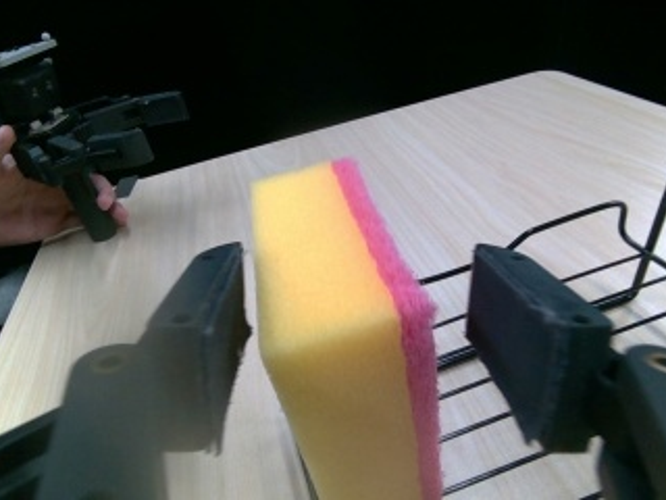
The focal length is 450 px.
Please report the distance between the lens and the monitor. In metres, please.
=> I can't spot any monitor.
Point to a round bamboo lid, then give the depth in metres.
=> The camera can't see the round bamboo lid from here.
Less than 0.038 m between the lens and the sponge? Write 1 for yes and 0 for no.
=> 0
